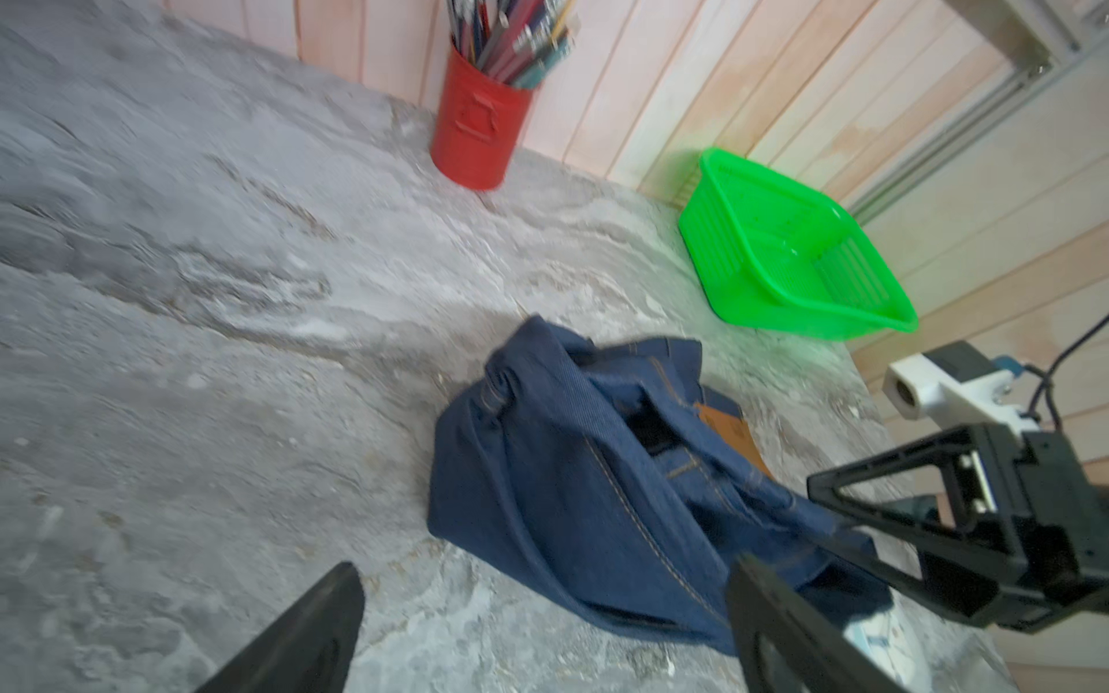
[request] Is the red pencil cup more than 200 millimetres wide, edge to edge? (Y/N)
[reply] N.
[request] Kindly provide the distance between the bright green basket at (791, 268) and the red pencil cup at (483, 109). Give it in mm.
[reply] 598
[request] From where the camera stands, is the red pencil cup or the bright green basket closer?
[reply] red pencil cup
